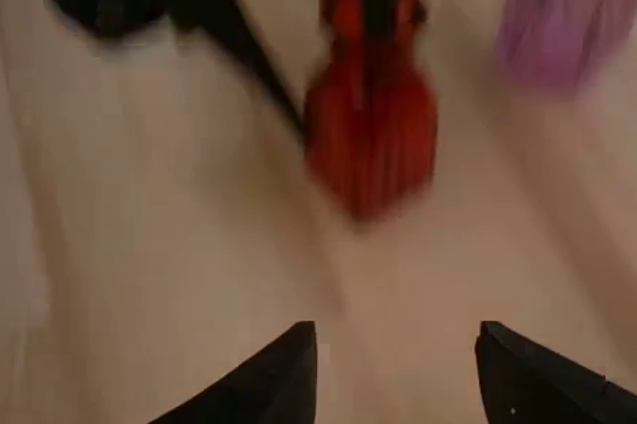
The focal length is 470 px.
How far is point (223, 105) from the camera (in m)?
0.277
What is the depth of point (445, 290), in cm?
23.5
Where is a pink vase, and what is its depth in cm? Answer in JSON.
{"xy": [561, 35], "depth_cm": 23.2}
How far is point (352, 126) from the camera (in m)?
0.195
